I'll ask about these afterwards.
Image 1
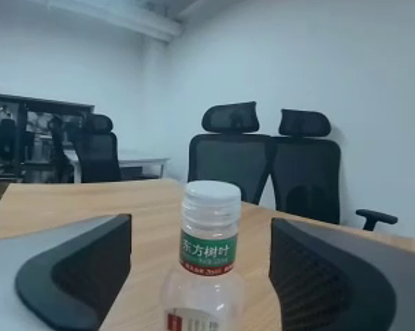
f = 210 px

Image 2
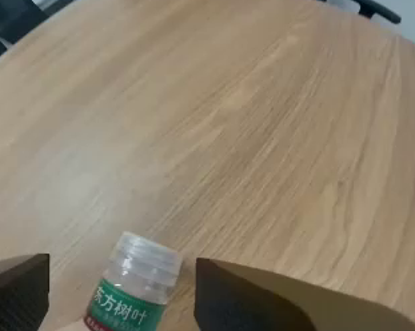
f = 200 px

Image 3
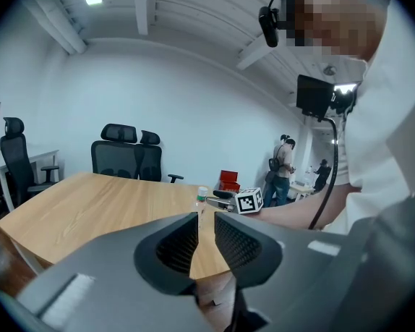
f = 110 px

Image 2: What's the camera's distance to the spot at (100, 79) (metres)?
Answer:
Approximately 0.196 m.
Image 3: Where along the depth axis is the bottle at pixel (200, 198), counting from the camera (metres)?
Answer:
Approximately 0.395 m.
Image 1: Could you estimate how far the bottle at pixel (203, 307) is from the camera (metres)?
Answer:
Roughly 0.108 m.
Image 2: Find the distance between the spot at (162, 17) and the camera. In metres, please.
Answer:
Looks like 0.262 m.
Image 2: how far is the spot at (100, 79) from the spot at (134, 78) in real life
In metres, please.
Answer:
Roughly 0.045 m in a straight line.
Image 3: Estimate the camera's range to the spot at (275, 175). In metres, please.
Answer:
The camera is 1.756 m from the spot at (275, 175).
